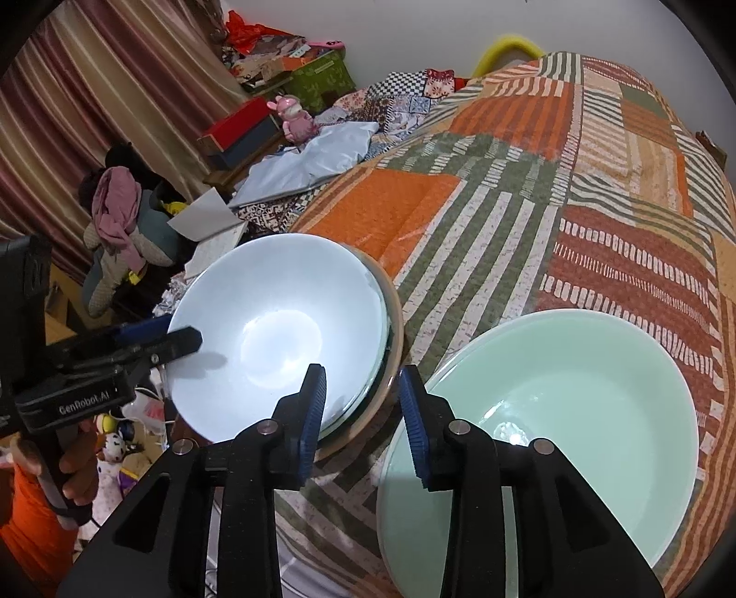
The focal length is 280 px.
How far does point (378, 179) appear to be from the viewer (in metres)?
0.30

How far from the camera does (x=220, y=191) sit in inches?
36.04

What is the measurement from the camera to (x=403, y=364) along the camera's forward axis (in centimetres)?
18.1

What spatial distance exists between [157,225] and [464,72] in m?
1.62

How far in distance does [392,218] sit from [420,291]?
9.3 centimetres

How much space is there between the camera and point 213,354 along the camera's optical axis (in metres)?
0.16

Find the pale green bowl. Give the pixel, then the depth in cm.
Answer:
(575,405), 11.5 cm

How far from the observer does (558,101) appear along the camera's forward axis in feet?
0.90

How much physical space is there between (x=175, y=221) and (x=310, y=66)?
1.16 meters

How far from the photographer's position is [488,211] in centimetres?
22.4

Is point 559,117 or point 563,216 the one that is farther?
point 559,117

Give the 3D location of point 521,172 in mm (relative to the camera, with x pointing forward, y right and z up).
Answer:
(237, 169, 138)

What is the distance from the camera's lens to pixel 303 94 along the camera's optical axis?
45.49 inches

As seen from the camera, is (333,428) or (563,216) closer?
(333,428)

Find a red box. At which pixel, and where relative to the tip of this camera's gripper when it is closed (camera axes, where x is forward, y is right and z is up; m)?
(234,123), offset (0.682, -0.457, 0.701)

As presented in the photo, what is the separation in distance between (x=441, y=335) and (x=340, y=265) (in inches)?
3.17

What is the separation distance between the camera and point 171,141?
1090 millimetres

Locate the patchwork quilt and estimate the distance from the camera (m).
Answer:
(575, 184), 0.211 m

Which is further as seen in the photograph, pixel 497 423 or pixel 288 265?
pixel 288 265

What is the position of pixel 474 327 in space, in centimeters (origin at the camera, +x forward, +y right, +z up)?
(17.1, 7.3, -1.4)
